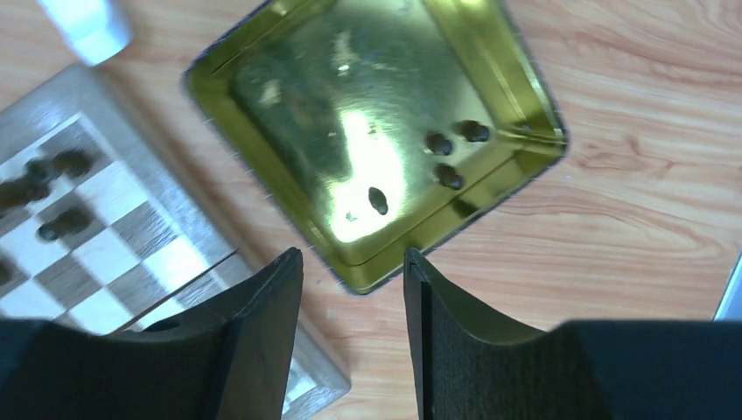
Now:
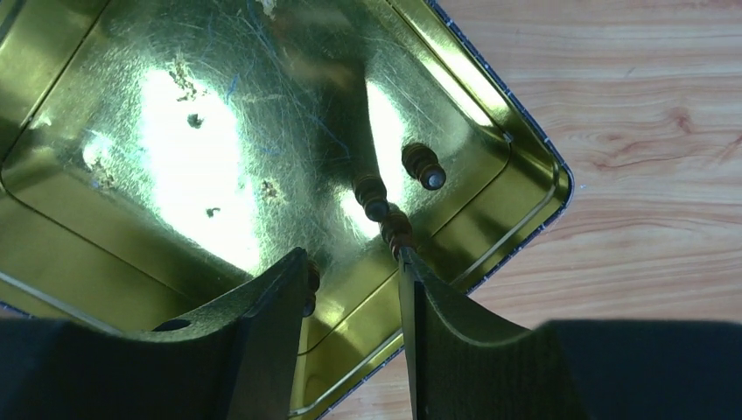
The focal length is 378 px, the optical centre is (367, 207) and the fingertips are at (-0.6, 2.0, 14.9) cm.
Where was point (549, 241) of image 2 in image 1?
[543, 213]
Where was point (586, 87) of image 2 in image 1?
[577, 108]
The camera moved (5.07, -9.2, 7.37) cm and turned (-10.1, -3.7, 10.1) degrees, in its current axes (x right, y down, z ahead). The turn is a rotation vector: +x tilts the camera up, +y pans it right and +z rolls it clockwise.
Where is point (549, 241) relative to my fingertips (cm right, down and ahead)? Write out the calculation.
Match in image 1: (543, 213)
Lens distortion: small
Without the rotation = (543, 213) rotated by (10.1, 3.7, -10.1) degrees = (570, 110)
Parallax in y = 110 - 241 = -131 px
Pixels from centre = 110 - 207 = -97 px
Depth = (focal length * move down - pixels from centre * move ahead) / parallax = (378 * (-9.2) - (-97) * 7.37) / (-131) = (-3477.6 - (-714.89)) / (-131) = -2762.71 / (-131) = 21.1 cm
Right of the camera = (x - centre x) * depth / focal length = (549 - 367) * 21.1 / 378 = 10.2 cm
Down from the camera = (y - centre y) * depth / focal length = (241 - 207) * 21.1 / 378 = 1.9 cm
From the fingertips = (right, down, depth) - fingertips = (10.2, 1.9, 21.1) - (-0.6, 2.0, 14.9) = (10.8, -0.1, 6.2) cm
Between the fingers? no
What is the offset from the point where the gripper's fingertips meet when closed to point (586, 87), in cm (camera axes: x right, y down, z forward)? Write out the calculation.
Match in image 1: (577, 108)
Lens distortion: small
Without the rotation = (577, 108) rotated by (10.1, 3.7, -10.1) degrees = (598, -16)
Parallax in y = -16 - 87 = -103 px
Pixels from centre = -16 - 207 = -223 px
Depth = (focal length * move down - pixels from centre * move ahead) / parallax = (378 * (-9.2) - (-223) * 7.37) / (-103) = (-3477.6 - (-1643.51)) / (-103) = -1834.09 / (-103) = 17.8 cm
Right of the camera: about 10.4 cm
Down from the camera: about -5.8 cm
From the fingertips = (right, down, depth) - fingertips = (10.4, -5.8, 17.8) - (-0.6, 2.0, 14.9) = (11.0, -7.8, 2.9) cm
Between the fingers? no
